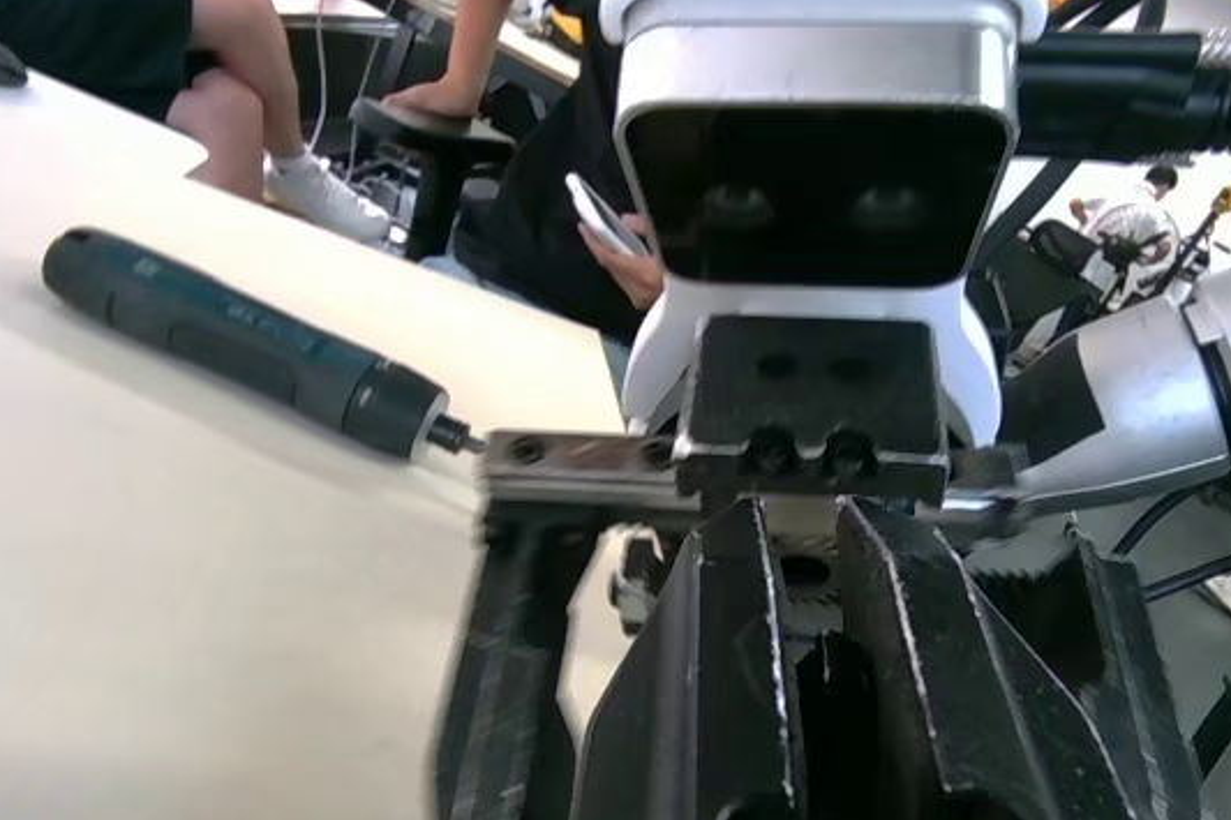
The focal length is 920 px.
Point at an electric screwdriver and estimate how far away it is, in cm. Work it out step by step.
Location: (234, 349)
Edges: (238, 384), (273, 308)
Apparent size = sqrt((273 - 238)^2 + (384 - 308)^2) = 84 px
Real size ≈ 3.6 cm
Distance from the camera = focal length * real size / apparent size = 920 * 3.6 / 84 = 39.4 cm
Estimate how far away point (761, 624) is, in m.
0.068
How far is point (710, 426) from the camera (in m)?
0.112
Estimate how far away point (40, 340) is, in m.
0.369
